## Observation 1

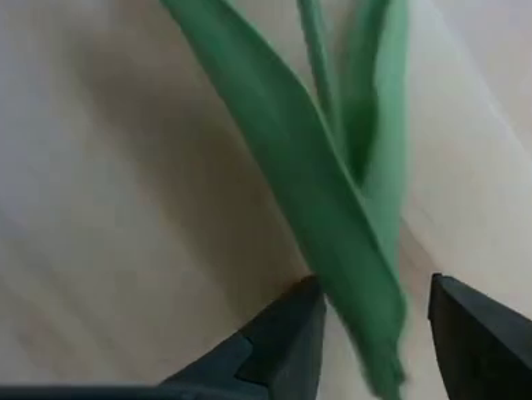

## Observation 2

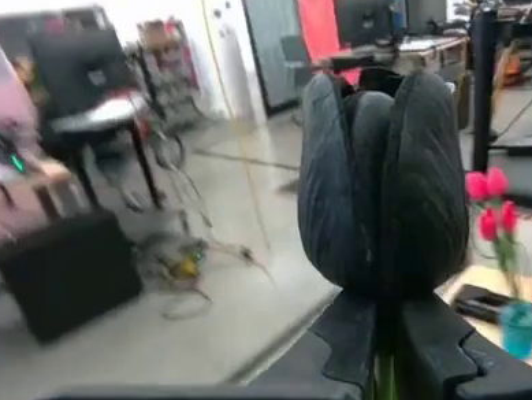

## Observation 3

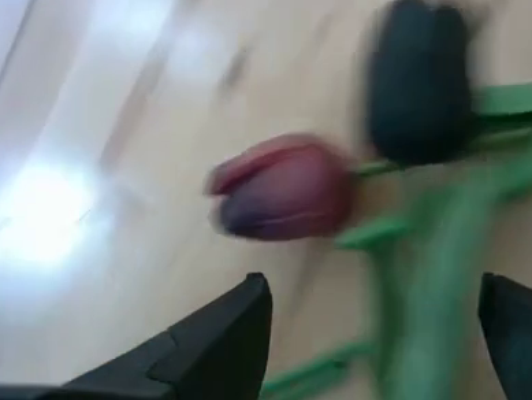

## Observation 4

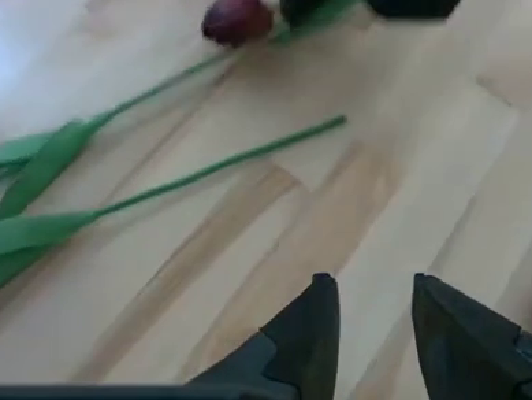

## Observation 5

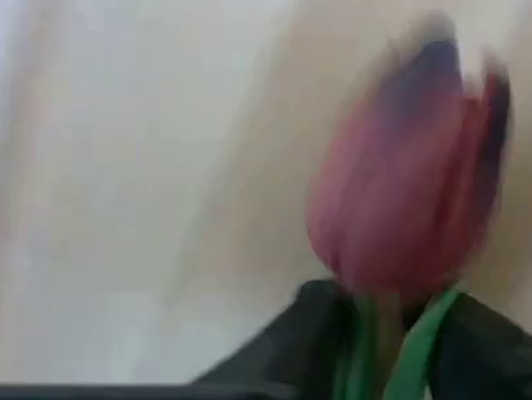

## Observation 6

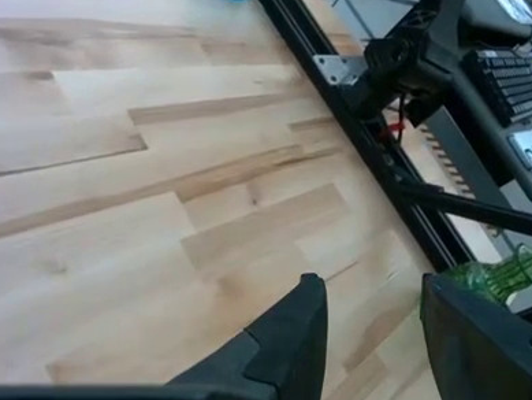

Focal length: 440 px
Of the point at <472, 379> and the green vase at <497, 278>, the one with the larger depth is the green vase at <497, 278>.
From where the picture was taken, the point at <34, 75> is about 393 millimeters away.
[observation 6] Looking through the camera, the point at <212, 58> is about 527 millimeters away.
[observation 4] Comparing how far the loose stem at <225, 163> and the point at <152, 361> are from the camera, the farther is the loose stem at <225, 163>.
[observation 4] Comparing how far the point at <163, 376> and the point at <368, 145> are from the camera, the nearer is the point at <163, 376>.
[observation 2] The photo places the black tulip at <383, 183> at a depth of 86 millimeters.
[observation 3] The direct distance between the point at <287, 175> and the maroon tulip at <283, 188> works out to 4 millimeters.
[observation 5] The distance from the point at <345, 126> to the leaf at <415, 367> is 49 millimeters.
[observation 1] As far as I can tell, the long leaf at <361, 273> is 111 millimeters from the camera.
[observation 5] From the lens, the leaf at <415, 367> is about 81 millimeters away.
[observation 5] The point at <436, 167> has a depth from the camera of 69 millimeters.
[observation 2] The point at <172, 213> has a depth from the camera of 3773 millimeters.
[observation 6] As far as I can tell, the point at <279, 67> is 591 millimeters from the camera.
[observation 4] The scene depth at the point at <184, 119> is 309 millimeters.
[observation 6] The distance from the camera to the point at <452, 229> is 590 millimeters.
